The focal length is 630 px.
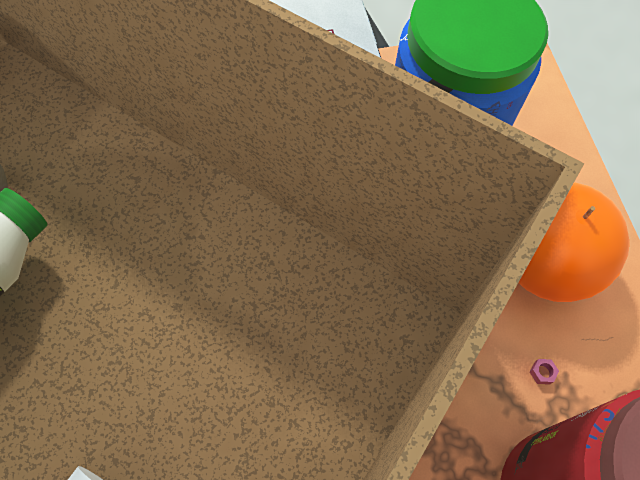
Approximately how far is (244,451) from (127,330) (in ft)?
0.319

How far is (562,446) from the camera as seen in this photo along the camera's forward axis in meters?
0.260

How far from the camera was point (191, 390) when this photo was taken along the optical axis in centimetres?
35.3

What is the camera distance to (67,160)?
0.413 metres

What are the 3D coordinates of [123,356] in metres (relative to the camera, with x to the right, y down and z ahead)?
(-0.112, 0.066, 0.360)

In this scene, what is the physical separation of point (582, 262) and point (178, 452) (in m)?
0.236

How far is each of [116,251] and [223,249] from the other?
65 millimetres

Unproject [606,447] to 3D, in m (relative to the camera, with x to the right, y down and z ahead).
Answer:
(0.101, 0.073, 0.224)

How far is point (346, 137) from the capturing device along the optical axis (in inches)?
11.47

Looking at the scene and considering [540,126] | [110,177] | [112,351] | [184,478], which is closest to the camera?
[184,478]

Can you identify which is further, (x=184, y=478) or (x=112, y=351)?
(x=112, y=351)

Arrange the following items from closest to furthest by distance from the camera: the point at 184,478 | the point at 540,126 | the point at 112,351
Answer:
the point at 184,478
the point at 112,351
the point at 540,126

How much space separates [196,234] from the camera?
1.290ft

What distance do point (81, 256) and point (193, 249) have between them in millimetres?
68

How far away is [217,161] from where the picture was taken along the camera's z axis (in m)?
0.403

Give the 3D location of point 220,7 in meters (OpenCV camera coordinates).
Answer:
(-0.042, -0.098, 0.267)

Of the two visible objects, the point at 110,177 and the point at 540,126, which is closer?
the point at 110,177

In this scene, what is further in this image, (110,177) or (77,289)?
(110,177)

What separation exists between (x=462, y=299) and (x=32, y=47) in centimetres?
32.9

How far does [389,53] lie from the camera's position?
46.0cm

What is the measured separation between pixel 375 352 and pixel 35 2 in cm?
28.4

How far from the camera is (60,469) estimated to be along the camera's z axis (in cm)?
33.4

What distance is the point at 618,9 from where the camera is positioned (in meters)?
1.425
